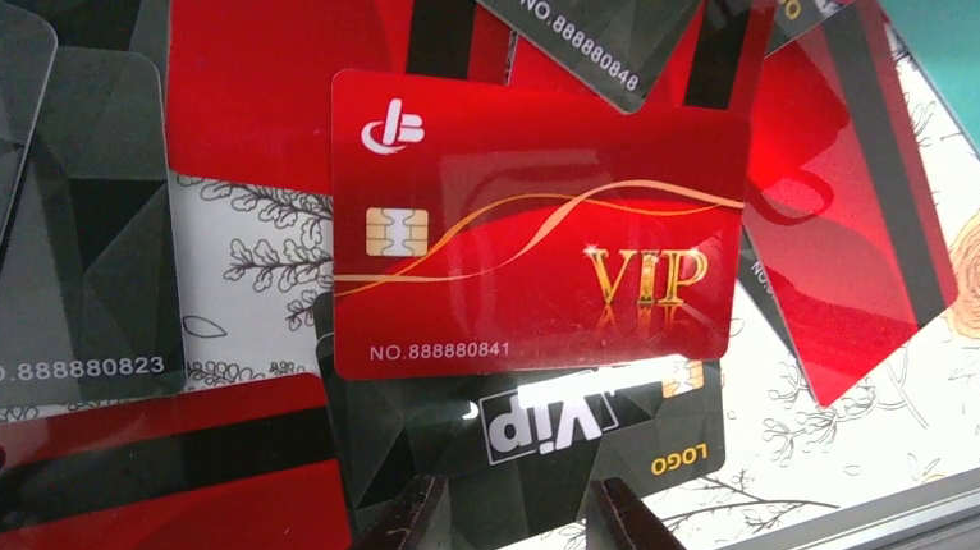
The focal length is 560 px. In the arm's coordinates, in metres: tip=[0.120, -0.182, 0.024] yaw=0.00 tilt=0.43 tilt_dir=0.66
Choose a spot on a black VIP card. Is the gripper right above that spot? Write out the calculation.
Black VIP card: pixel (529, 435)
Spot straight below the gripper: (487, 457)
Error right in the image ≈ 0.009 m
Error up in the image ≈ 0.003 m
Image right, in the arm's axes = (cos(yaw), sin(yaw)) = (cos(0.00), sin(0.00)) = (1.000, 0.000)
Image up, in the arm's axes = (-sin(yaw), cos(yaw)) = (0.000, 1.000)
Move = error right * image right + error up * image up = 0.009 * (1.000, 0.000) + 0.003 * (0.000, 1.000) = (0.009, 0.003) m
Target = tip + move = (0.120, -0.182) + (0.009, 0.003) = (0.129, -0.179) m
Length of the move = sqrt(0.009^2 + 0.003^2) = 0.009 m
Lined up (within 0.02 m)? 0.009 < 0.02, so yes
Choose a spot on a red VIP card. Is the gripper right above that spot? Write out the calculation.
Red VIP card: pixel (535, 243)
Spot straight below the gripper: (487, 457)
Error right in the image ≈ 0.011 m
Error up in the image ≈ 0.043 m
Image right, in the arm's axes = (cos(yaw), sin(yaw)) = (cos(0.00), sin(0.00)) = (1.000, 0.000)
Image up, in the arm's axes = (-sin(yaw), cos(yaw)) = (0.000, 1.000)
Move = error right * image right + error up * image up = 0.011 * (1.000, 0.000) + 0.043 * (0.000, 1.000) = (0.011, 0.043) m
Target = tip + move = (0.120, -0.182) + (0.011, 0.043) = (0.131, -0.139) m
Length of the move = sqrt(0.011^2 + 0.043^2) = 0.044 m
Lined up (within 0.02 m)? 0.044 >= 0.02, so no
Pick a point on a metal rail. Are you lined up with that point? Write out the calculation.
Metal rail: pixel (887, 537)
Spot straight below the gripper: (487, 457)
Error right in the image ≈ 0.120 m
Error up in the image ≈ -0.046 m
Image right, in the arm's axes = (cos(yaw), sin(yaw)) = (cos(0.00), sin(0.00)) = (1.000, 0.000)
Image up, in the arm's axes = (-sin(yaw), cos(yaw)) = (0.000, 1.000)
Move = error right * image right + error up * image up = 0.120 * (1.000, 0.000) + (-0.046) * (0.000, 1.000) = (0.120, -0.046) m
Target = tip + move = (0.120, -0.182) + (0.120, -0.046) = (0.240, -0.228) m
Length of the move = sqrt(0.120^2 + (-0.046)^2) = 0.129 m
Lined up (within 0.02 m)? 0.129 >= 0.02, so no
